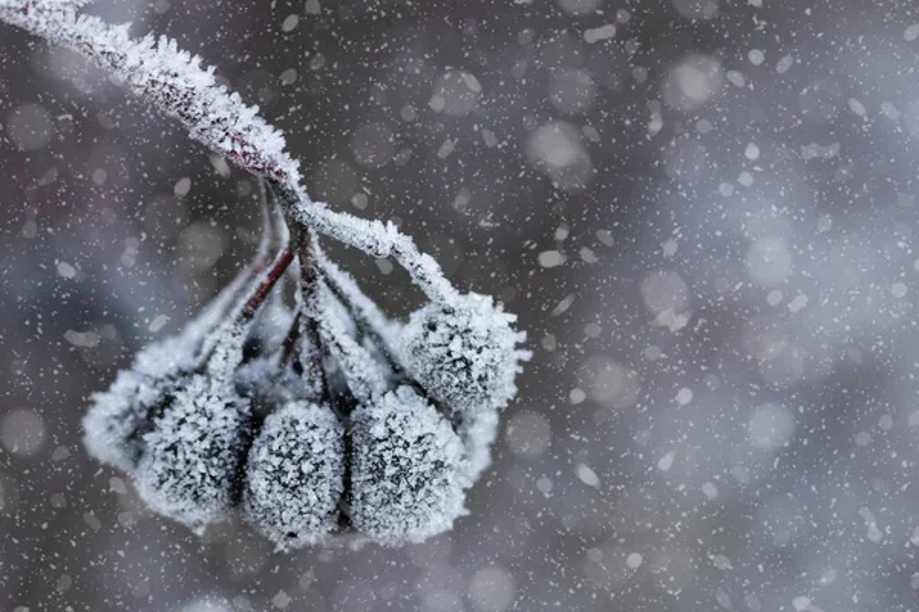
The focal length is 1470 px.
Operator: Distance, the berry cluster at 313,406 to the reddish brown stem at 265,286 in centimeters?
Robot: 1.0 cm
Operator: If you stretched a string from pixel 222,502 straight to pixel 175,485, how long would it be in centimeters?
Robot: 0.4 cm
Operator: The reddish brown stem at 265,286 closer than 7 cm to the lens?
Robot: no
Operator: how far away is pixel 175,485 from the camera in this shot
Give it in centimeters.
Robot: 10.8 cm
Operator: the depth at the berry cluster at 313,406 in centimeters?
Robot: 10.6 cm
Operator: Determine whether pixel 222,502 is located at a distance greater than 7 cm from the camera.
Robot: yes
